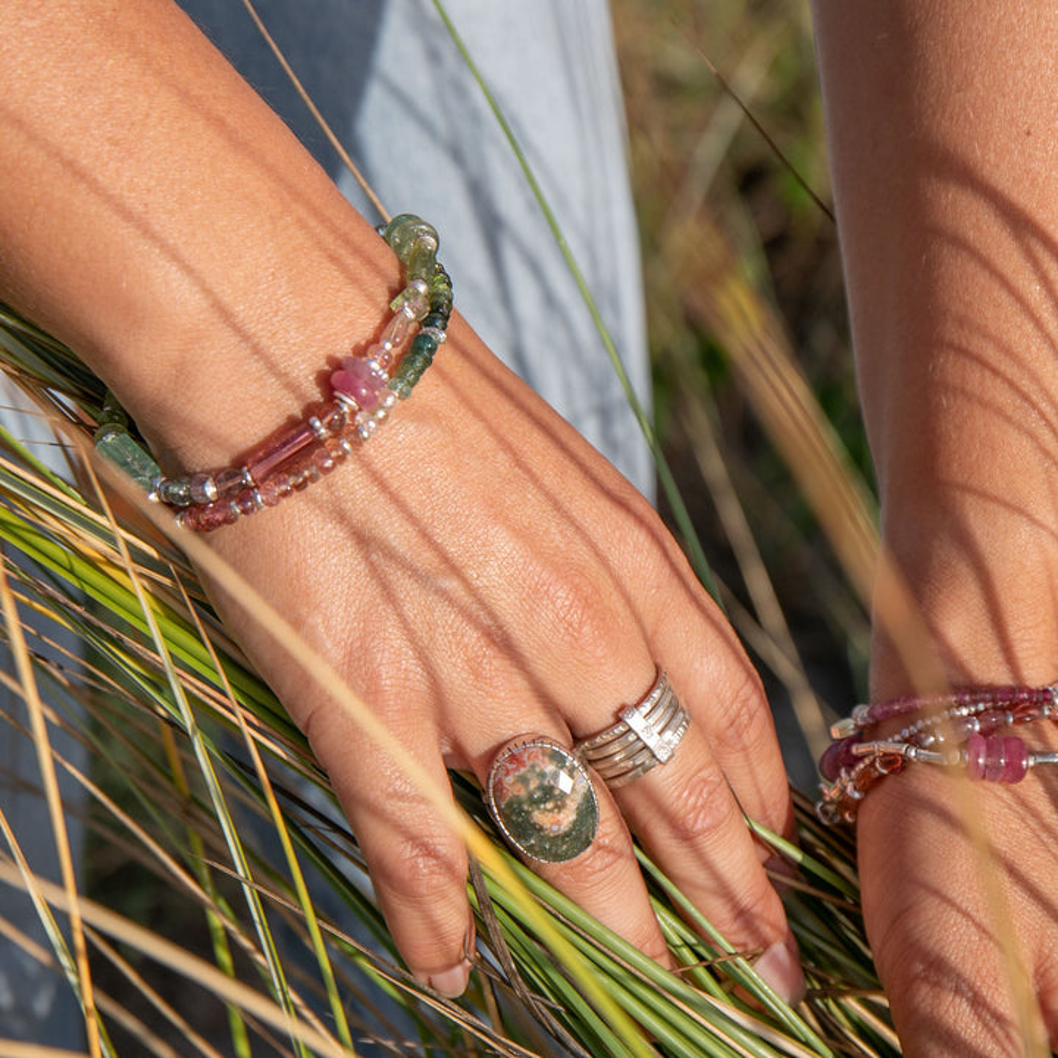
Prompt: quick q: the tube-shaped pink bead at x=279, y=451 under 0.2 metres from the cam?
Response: no

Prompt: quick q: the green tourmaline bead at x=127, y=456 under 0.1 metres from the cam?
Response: no

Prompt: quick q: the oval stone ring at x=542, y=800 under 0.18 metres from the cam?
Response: no

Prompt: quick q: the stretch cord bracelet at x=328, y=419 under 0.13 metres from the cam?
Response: no

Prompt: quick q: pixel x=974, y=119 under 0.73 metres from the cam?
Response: yes

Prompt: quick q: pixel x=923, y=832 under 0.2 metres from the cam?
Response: no

